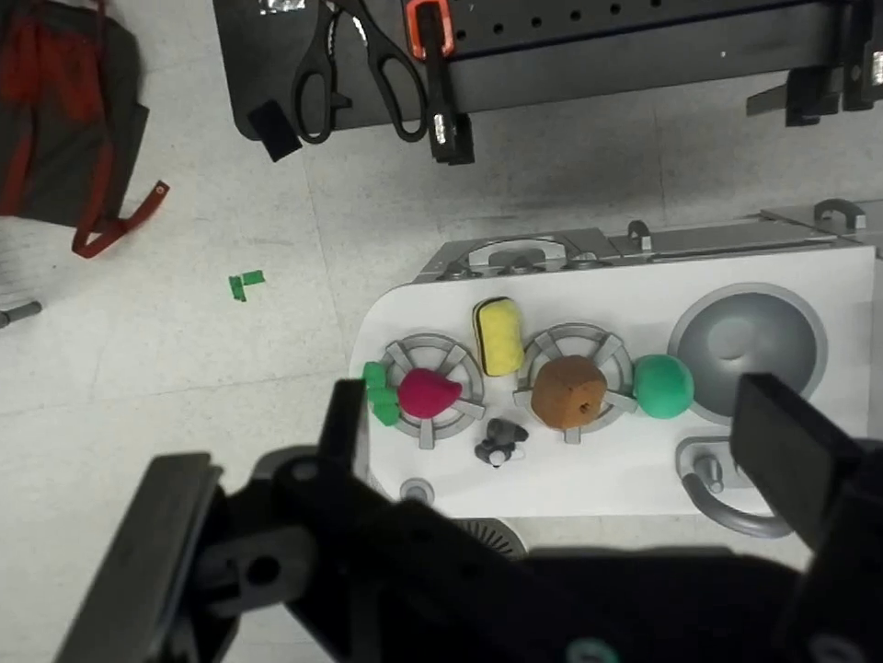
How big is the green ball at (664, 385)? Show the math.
Actual span ≈ 6.9 cm
Opposite edges: (664, 354), (664, 418)
Span in pixels = 418 − 354 = 64 px
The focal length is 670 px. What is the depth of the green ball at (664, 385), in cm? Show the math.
Distance = focal length × actual span / span in pixels = 670 × 6.9 / 64 = 72.2 cm
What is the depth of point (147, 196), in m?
1.272
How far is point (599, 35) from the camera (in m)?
0.460
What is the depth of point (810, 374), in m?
0.743
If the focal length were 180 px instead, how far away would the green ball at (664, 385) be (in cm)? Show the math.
Distance = focal length × actual span / span in pixels = 180 × 6.9 / 64 = 19.4 cm
